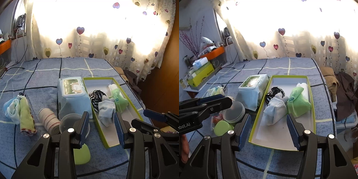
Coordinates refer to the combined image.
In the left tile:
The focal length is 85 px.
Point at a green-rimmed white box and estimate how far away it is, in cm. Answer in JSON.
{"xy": [134, 114], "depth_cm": 29.6}
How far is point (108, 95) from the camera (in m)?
0.360
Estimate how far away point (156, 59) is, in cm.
75.4
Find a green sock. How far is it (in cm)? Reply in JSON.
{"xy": [119, 101], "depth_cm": 29.9}
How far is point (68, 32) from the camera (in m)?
0.478
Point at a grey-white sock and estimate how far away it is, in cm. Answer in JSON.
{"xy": [107, 110], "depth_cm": 24.1}
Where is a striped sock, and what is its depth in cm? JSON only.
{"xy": [96, 97], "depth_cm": 28.4}
